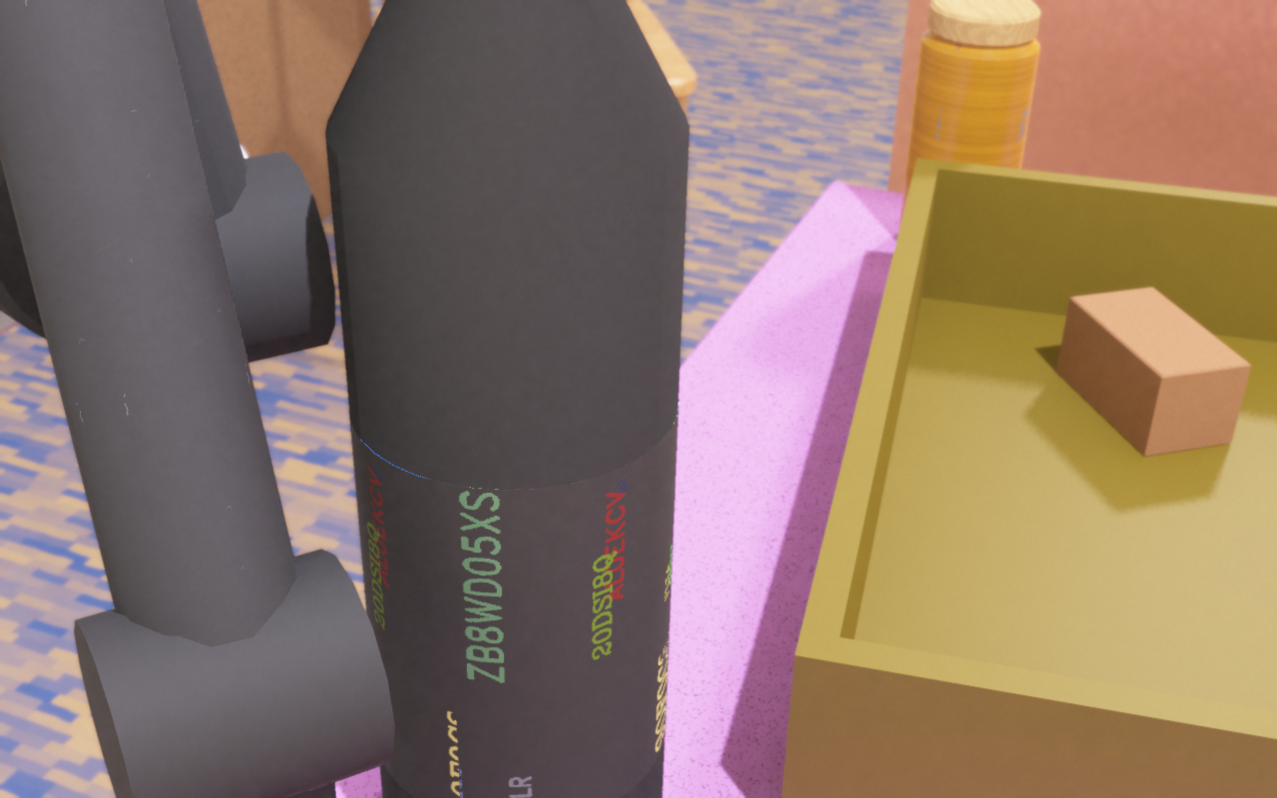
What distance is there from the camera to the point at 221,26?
246.7 centimetres

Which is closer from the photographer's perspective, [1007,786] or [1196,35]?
[1007,786]

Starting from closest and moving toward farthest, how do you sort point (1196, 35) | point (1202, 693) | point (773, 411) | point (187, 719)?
point (187, 719), point (1202, 693), point (773, 411), point (1196, 35)

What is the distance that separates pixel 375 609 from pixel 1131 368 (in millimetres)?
393

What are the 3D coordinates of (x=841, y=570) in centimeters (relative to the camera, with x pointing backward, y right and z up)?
(-48.7, 6.4, -5.4)

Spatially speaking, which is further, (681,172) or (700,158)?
(700,158)

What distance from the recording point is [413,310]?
1.178ft

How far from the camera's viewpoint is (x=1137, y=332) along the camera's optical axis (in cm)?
69.4

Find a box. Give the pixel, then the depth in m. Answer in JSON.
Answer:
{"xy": [1152, 371], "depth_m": 0.667}

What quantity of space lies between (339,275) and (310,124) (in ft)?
8.12

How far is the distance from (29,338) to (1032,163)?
6.032ft

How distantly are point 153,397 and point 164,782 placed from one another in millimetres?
82

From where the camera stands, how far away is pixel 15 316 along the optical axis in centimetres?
45.5

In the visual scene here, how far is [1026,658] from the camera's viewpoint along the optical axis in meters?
0.56

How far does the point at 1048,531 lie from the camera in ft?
2.07

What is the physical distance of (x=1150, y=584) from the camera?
0.60 meters

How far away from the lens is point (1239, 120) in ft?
3.40

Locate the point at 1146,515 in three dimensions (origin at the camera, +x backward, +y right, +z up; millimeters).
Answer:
(-643, 211, -48)
